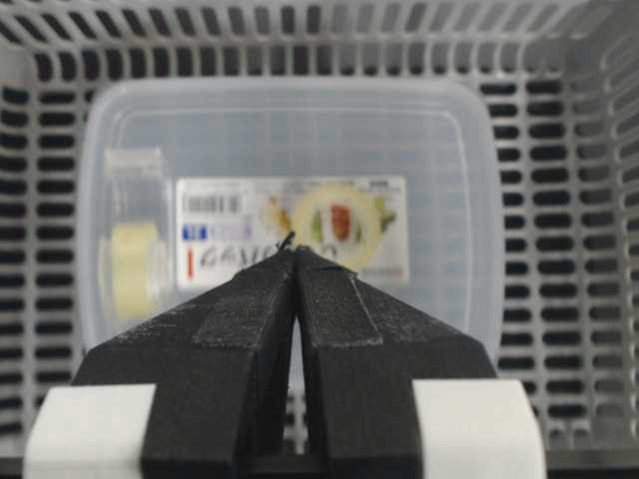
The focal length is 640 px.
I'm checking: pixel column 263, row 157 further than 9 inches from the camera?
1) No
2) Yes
2
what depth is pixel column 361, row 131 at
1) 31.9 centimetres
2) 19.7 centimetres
1
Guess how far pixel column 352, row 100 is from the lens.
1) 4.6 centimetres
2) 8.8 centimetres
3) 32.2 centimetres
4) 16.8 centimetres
3
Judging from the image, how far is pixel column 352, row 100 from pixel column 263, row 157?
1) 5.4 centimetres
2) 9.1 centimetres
1
